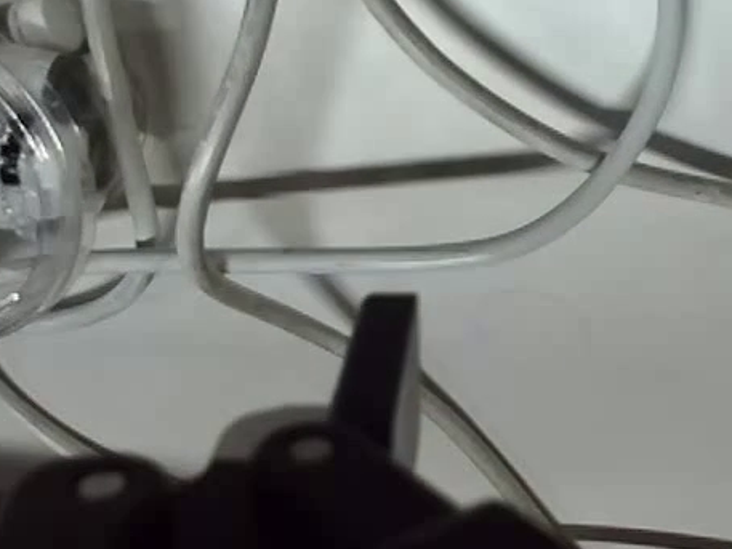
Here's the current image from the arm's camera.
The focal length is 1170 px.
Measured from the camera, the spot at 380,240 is 43 centimeters away.
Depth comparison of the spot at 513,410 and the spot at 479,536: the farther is the spot at 513,410.
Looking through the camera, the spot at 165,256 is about 43 centimeters away.
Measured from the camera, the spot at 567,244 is 41 centimeters away.
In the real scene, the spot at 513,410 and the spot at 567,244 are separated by 8 centimeters, point to point.
